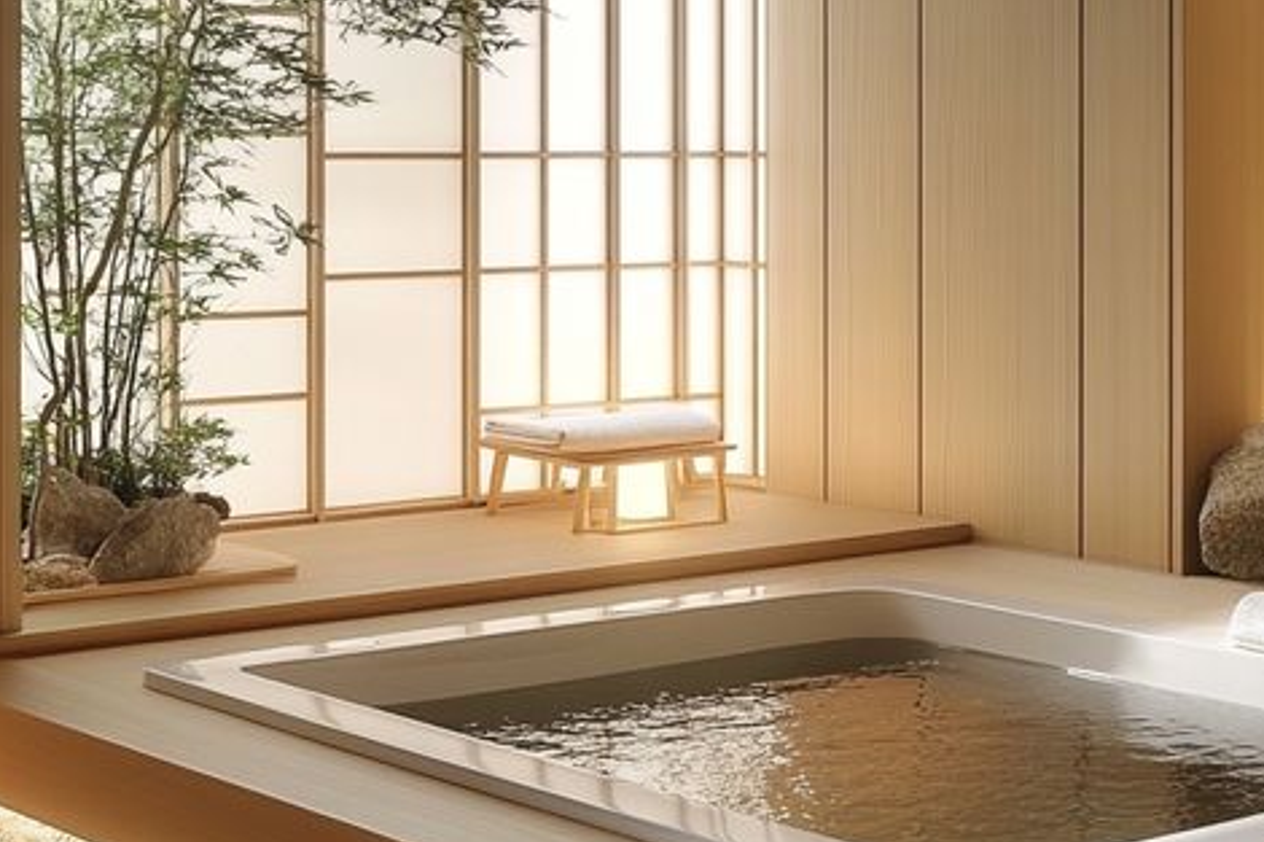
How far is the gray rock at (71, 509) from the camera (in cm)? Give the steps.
Opposite edges: (29, 514), (126, 514)
True span ≈ 21.4 cm
Span in the image = 126 − 29 = 97 px
Focal length ≈ 2720 px
Depth = focal length × true span / span in the image = 2720 × 21.4 / 97 = 600.1 cm
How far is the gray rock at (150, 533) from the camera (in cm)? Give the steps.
Opposite edges: (98, 546), (222, 529)
True span ≈ 27.1 cm
Span in the image = √((222 − 98)² + (546 − 529)²) = 125 px
Depth = focal length × true span / span in the image = 2720 × 27.1 / 125 = 589.7 cm
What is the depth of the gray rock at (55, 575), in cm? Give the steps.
Opposite edges: (22, 576), (93, 570)
True span ≈ 15.2 cm
Span in the image = √((93 − 22)² + (576 − 570)²) = 71 px
Depth = focal length × true span / span in the image = 2720 × 15.2 / 71 = 582.3 cm
